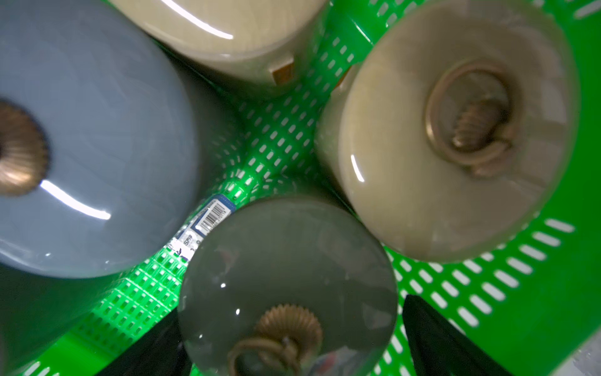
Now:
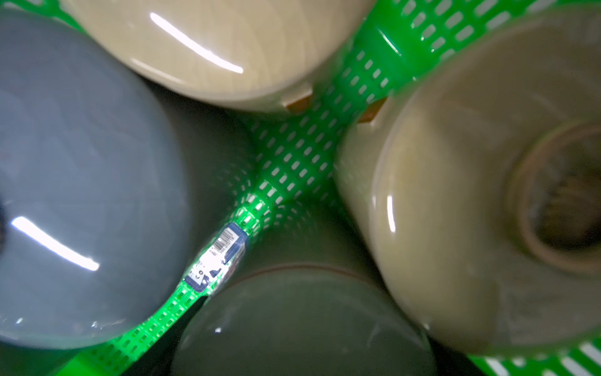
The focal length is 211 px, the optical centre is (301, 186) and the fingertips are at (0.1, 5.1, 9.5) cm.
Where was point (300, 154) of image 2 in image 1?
[285, 132]
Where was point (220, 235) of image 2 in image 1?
[213, 208]
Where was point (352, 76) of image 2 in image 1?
[329, 60]
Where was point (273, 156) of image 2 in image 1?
[260, 134]
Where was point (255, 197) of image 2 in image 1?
[245, 173]
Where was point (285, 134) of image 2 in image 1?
[271, 114]
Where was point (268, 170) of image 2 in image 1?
[256, 147]
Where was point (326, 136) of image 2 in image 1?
[308, 114]
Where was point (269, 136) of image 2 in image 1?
[256, 115]
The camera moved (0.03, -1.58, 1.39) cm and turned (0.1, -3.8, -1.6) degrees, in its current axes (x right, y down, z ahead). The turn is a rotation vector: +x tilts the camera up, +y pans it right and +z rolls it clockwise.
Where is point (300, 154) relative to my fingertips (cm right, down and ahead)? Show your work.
Match in image 1: (285, 132)
Lens distortion: small, but non-square pixels can throw off triangulation
Estimated depth ≈ 12.7 cm
Right of the camera = (x - centre x) · depth / focal length = (300 - 301) · 12.7 / 211 = -0.1 cm
Down from the camera = (y - centre y) · depth / focal length = (154 - 186) · 12.7 / 211 = -1.9 cm
Offset = (right, down, depth) - fingertips = (-0.1, -1.9, 12.7) - (0.1, 5.1, 9.5) = (-0.2, -7.0, 3.2) cm
If I closed now, would that point be between the fingertips? no
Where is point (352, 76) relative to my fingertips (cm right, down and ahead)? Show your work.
Match in image 1: (329, 60)
Lens distortion: small, but non-square pixels can throw off triangulation
Estimated depth ≈ 11.8 cm
Right of the camera ≈ 2.9 cm
Down from the camera ≈ -5.7 cm
Offset = (right, down, depth) - fingertips = (2.9, -5.7, 11.8) - (0.1, 5.1, 9.5) = (2.8, -10.8, 2.3) cm
If I closed now, would that point be between the fingertips? no
